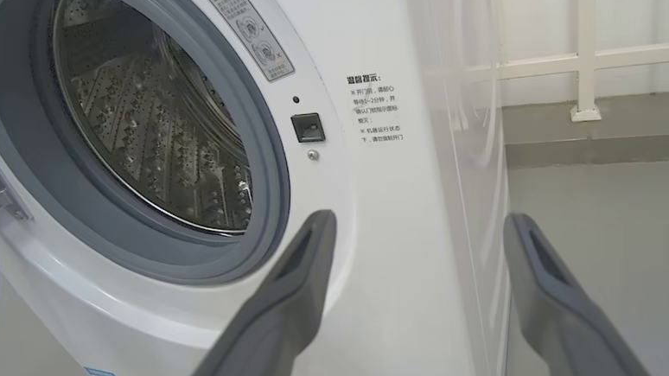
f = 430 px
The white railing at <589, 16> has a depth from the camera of 0.83 m.
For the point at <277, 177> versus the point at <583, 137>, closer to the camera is the point at <277, 177>.
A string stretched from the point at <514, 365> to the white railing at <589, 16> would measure 0.74 m.
